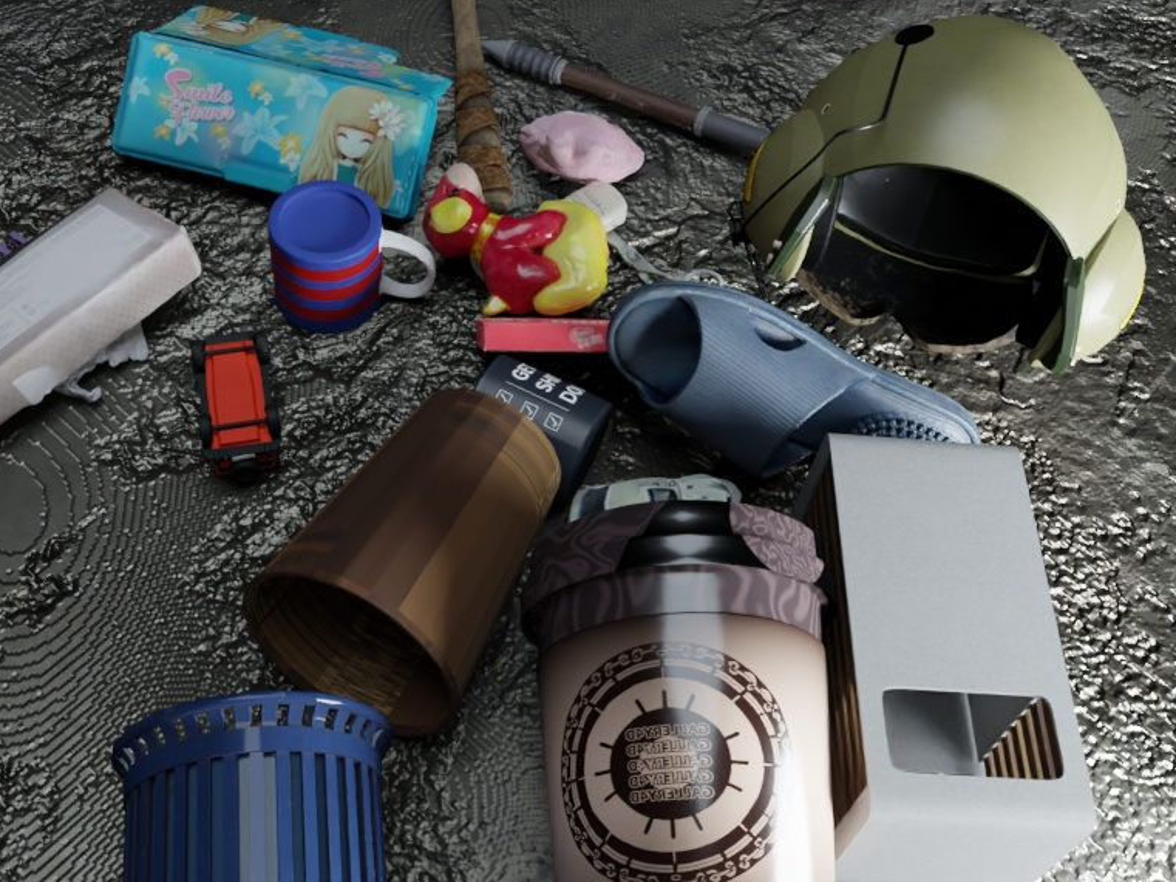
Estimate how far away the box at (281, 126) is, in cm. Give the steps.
Opposite edges: (124, 73), (431, 139)
Actual size ≈ 23.5 cm
Apparent size = sqrt((431 - 124)^2 + (139 - 73)^2) = 314 px
Focal length ≈ 1420 px
Depth = focal length * actual size / apparent size = 1420 * 23.5 / 314 = 106.3 cm
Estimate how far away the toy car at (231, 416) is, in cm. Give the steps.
Opposite edges: (229, 334), (246, 482)
Actual size ≈ 9.6 cm
Apparent size = sqrt((246 - 229)^2 + (482 - 334)^2) = 149 px
Depth = focal length * actual size / apparent size = 1420 * 9.6 / 149 = 91.5 cm
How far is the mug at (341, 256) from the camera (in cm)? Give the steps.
Opposite edges: (271, 265), (436, 265)
Actual size ≈ 11.3 cm
Apparent size = 436 - 271 = 165 px
Depth = focal length * actual size / apparent size = 1420 * 11.3 / 165 = 97.2 cm
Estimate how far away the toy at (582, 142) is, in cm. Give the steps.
Opposite edges: (519, 131), (643, 163)
Actual size ≈ 9.6 cm
Apparent size = sqrt((643 - 519)^2 + (163 - 131)^2) = 128 px
Depth = focal length * actual size / apparent size = 1420 * 9.6 / 128 = 106.5 cm
